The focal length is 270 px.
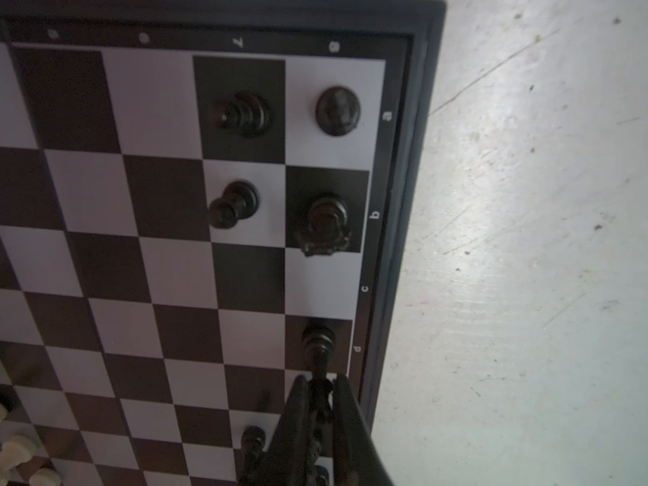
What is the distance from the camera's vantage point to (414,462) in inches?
6.72

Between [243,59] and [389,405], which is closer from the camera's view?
[243,59]

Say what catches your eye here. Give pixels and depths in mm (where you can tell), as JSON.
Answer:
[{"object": "knight", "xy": [324, 225]}, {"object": "board", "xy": [162, 197], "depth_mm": 93}]

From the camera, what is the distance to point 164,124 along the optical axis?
0.084 meters

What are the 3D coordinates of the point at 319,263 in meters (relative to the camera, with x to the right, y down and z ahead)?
(-0.002, 0.007, 0.100)

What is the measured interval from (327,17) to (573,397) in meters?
0.198

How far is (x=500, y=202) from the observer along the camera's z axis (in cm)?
10.9

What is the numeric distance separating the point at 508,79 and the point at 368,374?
116 mm

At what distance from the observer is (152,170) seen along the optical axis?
90 millimetres

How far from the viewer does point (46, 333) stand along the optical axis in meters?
0.119

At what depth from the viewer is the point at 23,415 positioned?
0.142 meters

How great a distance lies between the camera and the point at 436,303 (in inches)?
5.02

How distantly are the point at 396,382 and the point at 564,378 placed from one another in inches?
3.27

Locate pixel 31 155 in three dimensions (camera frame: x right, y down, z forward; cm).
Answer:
(-10.0, -2.8, 9.0)

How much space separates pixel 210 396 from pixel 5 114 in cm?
12.6

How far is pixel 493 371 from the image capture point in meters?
0.141

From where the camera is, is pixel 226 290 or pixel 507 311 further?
pixel 507 311

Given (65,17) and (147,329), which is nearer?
(65,17)
